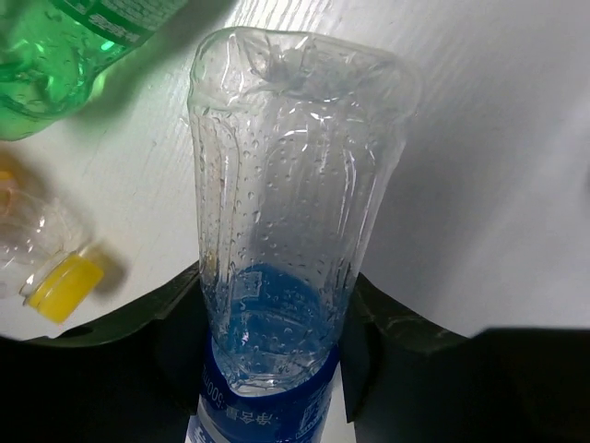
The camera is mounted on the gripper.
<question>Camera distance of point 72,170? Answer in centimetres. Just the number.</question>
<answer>18.3</answer>
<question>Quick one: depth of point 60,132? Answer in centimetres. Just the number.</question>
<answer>17.7</answer>
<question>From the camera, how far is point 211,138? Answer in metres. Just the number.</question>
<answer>0.157</answer>
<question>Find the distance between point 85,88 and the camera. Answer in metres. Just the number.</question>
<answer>0.143</answer>
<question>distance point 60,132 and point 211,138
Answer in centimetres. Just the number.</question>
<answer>8.2</answer>
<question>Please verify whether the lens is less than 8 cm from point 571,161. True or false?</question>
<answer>false</answer>
